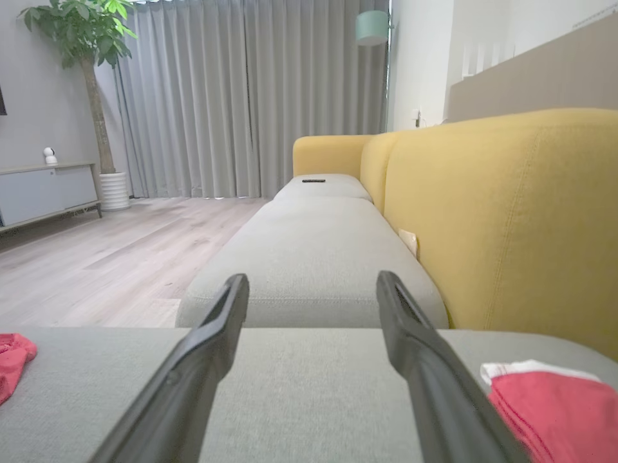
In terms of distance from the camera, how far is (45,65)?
2.68m

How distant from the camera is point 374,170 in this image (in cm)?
188.0

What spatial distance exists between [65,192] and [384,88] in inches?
123.13

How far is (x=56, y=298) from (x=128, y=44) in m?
3.29

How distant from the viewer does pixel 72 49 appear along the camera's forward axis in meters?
2.81

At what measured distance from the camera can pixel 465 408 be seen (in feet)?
0.19

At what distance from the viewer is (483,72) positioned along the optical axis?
1280 mm

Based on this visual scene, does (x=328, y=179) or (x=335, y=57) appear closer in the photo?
(x=328, y=179)

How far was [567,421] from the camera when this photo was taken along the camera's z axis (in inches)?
8.68

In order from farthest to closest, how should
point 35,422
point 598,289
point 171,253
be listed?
1. point 171,253
2. point 598,289
3. point 35,422

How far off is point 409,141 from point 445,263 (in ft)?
2.24

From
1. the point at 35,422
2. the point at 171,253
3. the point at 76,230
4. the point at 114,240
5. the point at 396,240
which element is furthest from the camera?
the point at 76,230

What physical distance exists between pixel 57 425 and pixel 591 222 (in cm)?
71.4

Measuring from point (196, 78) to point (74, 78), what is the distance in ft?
3.72

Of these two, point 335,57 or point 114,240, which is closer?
point 114,240

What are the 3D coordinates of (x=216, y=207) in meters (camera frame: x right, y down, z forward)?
(-0.951, -0.245, 3.300)

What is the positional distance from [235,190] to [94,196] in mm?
1465

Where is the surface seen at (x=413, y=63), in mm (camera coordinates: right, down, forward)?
(745, -1197, 2345)

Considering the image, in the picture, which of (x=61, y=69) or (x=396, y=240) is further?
(x=61, y=69)

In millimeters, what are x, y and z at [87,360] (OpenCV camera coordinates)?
(-270, 157, 369)

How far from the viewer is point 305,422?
271mm

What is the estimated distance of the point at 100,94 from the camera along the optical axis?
3119 mm

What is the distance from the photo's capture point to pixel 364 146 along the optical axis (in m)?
2.69
